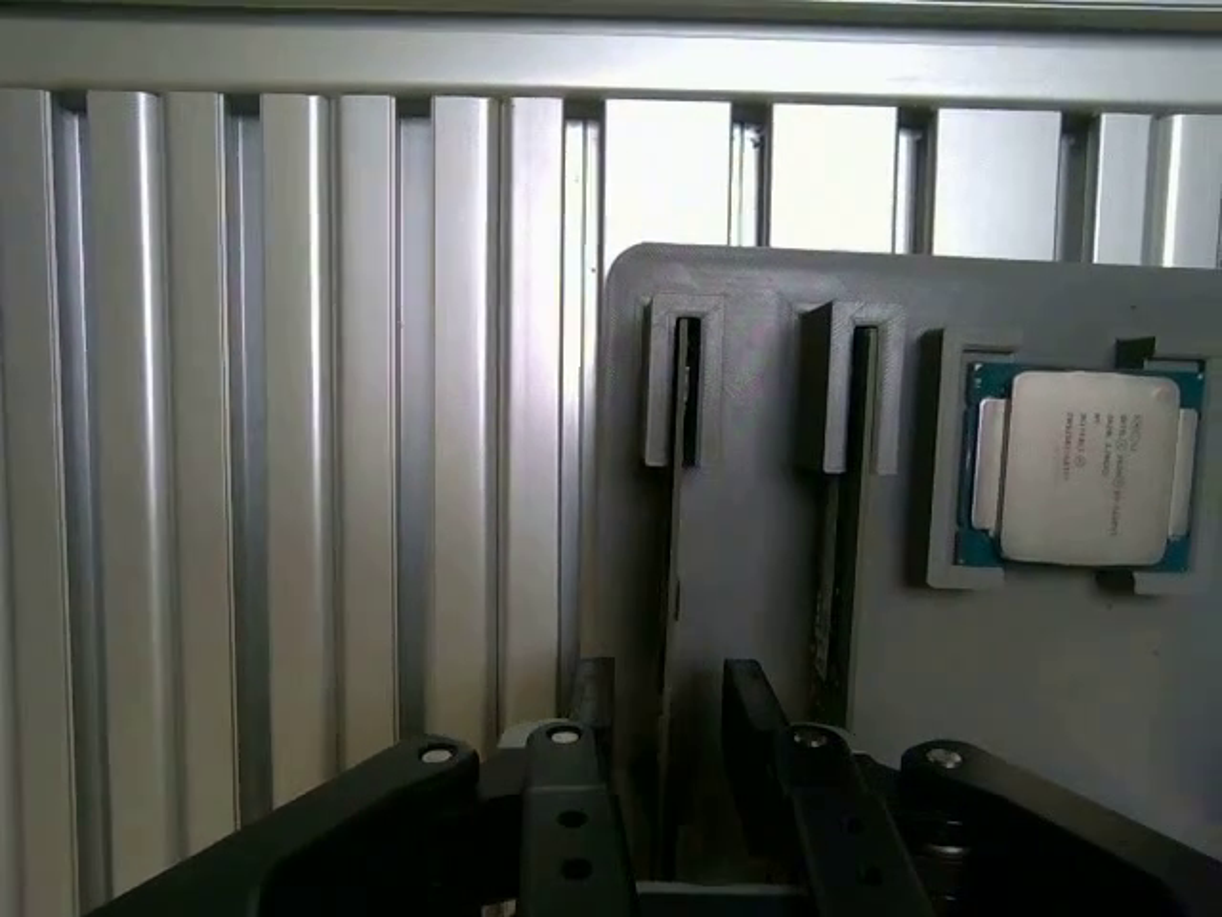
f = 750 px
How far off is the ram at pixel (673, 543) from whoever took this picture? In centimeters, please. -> about 15.2 centimeters
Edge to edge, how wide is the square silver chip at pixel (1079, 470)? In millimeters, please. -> about 38 millimeters
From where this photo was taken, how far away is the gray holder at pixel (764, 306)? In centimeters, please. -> about 17.2 centimeters
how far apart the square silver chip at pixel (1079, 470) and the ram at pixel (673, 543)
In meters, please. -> about 0.091 meters
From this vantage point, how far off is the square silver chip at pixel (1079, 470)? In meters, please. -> about 0.162 meters
